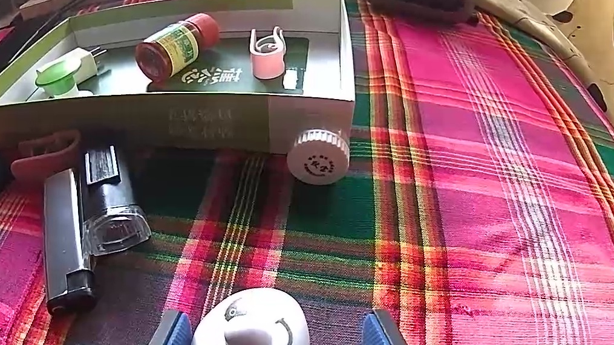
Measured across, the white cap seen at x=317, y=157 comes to 2.6 cm.
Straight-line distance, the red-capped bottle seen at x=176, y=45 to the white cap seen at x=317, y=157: 13.0 cm.
